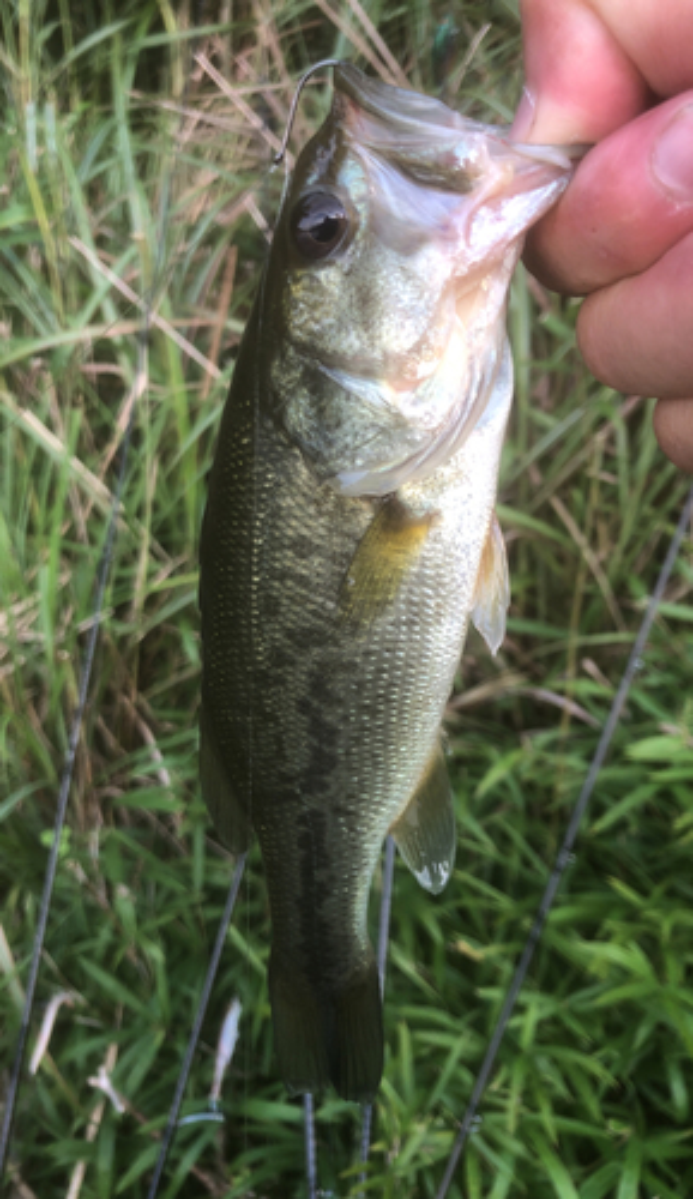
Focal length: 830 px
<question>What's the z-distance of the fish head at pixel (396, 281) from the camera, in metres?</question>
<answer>Roughly 0.175 metres.</answer>
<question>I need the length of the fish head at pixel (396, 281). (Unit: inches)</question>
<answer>Roughly 3.3 inches.</answer>
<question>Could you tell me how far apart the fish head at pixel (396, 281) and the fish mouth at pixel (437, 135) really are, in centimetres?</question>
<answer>Roughly 2.8 centimetres.</answer>
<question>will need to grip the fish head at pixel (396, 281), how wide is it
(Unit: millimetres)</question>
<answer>Roughly 50 millimetres.</answer>
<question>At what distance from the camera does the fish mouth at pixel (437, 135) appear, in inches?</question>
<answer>Roughly 6.4 inches.</answer>
